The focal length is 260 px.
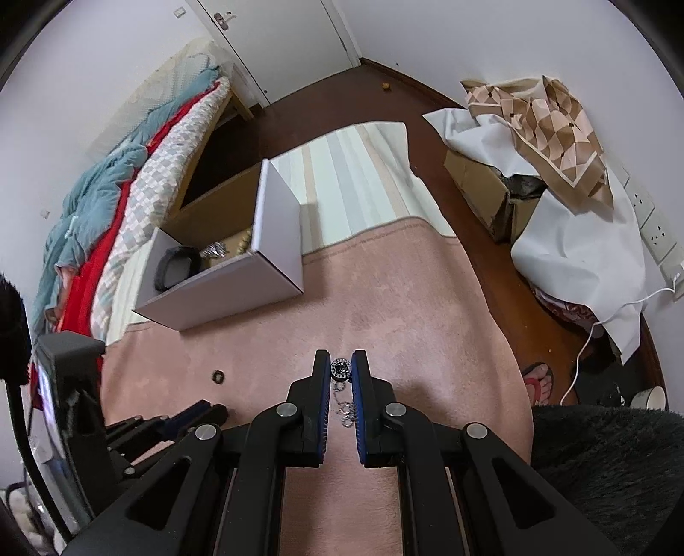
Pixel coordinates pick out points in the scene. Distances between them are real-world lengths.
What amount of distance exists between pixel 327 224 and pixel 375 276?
82 millimetres

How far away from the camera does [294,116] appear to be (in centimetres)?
145.2

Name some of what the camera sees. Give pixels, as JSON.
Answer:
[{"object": "white cable", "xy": [585, 345]}, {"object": "patterned cloth", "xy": [547, 128]}]

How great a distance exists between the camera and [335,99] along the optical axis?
1.387 metres

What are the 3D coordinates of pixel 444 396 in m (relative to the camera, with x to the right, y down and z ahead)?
(0.069, 0.070, 0.155)

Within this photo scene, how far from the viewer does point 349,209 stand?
25.7 cm

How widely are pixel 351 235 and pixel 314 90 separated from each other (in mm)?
2048

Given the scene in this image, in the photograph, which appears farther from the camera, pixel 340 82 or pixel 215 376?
pixel 340 82

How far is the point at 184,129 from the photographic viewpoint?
832 mm

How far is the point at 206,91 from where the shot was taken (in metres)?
1.147

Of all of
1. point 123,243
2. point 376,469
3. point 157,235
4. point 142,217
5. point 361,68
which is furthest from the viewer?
point 361,68

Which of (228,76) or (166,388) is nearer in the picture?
(166,388)

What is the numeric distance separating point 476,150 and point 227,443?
70.2 centimetres

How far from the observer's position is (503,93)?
464mm

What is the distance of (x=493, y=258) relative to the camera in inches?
24.22

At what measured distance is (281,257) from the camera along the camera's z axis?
0.681 ft

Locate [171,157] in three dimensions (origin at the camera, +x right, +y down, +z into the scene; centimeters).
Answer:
(-58.6, -46.1, 69.0)

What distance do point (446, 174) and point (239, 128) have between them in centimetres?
182.0
